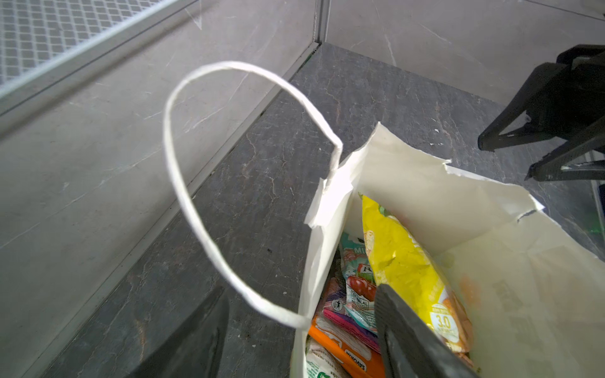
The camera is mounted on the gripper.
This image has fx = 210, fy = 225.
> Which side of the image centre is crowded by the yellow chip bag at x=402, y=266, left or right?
right
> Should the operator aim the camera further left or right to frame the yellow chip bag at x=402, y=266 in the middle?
right
